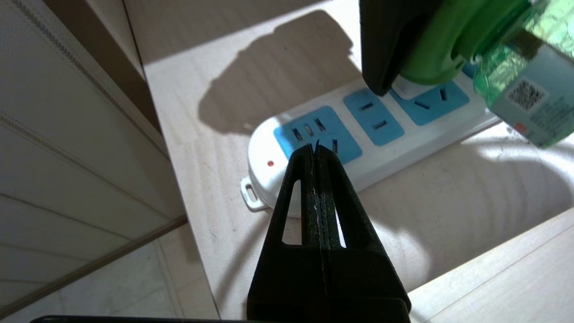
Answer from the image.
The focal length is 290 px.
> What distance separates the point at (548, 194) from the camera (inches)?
6 in.
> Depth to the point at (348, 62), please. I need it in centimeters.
20 cm.
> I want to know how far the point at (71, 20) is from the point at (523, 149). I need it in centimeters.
27 cm.
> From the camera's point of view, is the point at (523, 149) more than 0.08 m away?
Yes.
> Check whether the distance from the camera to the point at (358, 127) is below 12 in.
Yes.
